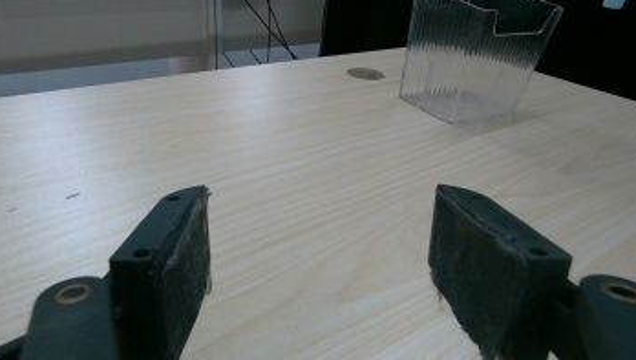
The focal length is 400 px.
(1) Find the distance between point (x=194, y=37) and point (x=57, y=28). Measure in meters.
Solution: 0.482 meters
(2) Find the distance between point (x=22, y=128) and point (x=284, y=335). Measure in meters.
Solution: 0.280 meters
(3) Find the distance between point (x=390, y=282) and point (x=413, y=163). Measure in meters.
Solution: 0.138 meters
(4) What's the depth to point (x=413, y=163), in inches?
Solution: 12.7 inches
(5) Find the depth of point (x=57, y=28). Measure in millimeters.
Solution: 1287 millimeters
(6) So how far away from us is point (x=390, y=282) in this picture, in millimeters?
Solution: 208 millimeters
